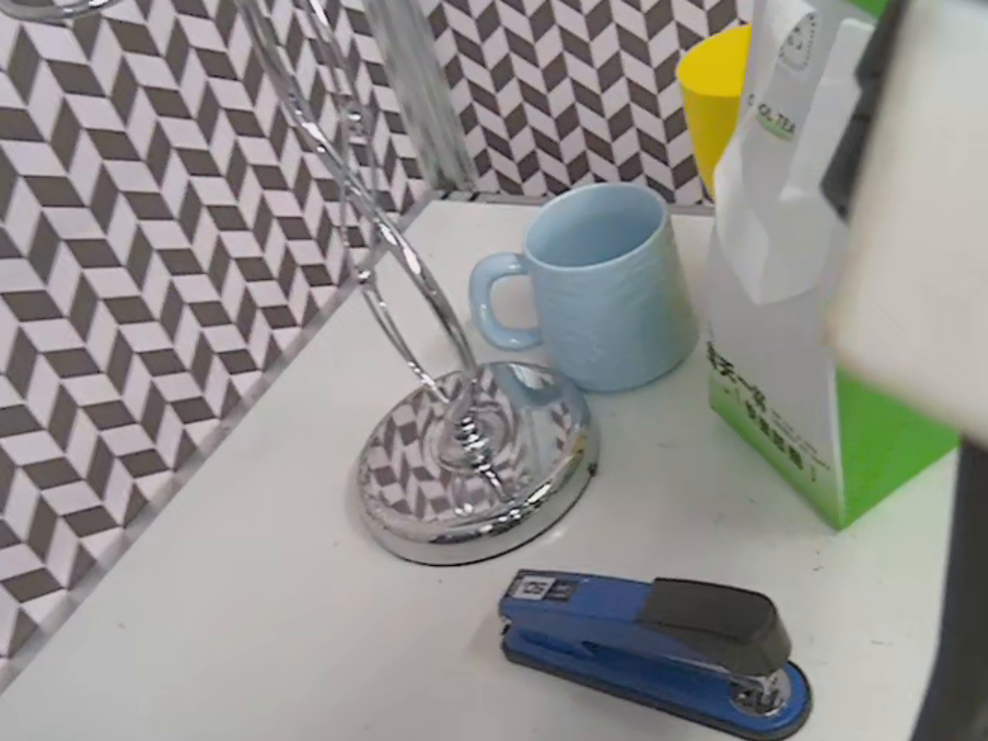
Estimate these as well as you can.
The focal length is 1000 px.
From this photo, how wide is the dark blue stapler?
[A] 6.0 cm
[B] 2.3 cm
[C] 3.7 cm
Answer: A
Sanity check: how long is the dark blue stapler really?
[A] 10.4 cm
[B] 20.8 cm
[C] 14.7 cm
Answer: C
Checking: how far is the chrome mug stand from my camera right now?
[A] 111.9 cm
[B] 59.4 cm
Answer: B
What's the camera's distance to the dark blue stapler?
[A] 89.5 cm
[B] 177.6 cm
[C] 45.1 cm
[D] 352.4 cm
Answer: C
